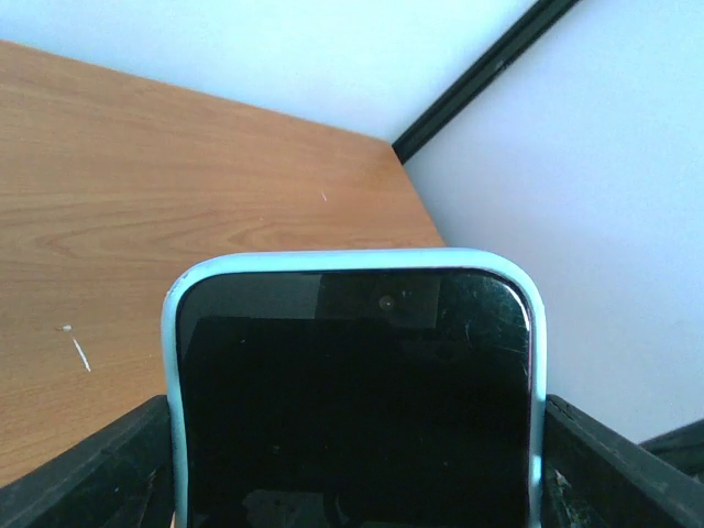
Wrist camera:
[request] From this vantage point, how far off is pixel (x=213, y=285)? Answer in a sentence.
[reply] It's 81 millimeters away.
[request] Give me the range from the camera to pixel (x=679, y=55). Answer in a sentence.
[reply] Its depth is about 484 millimeters.
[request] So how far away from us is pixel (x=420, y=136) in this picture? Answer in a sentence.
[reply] Its depth is about 707 millimeters.
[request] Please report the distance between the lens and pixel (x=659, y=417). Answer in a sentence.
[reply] I'd estimate 504 millimeters.
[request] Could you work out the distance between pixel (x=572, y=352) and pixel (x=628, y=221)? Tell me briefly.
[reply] Around 182 millimeters.
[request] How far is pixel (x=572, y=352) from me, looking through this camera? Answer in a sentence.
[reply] It's 570 millimeters away.
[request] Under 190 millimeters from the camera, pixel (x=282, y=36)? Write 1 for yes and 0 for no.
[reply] 0
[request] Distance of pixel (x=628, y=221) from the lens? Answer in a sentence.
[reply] The depth is 522 millimeters.
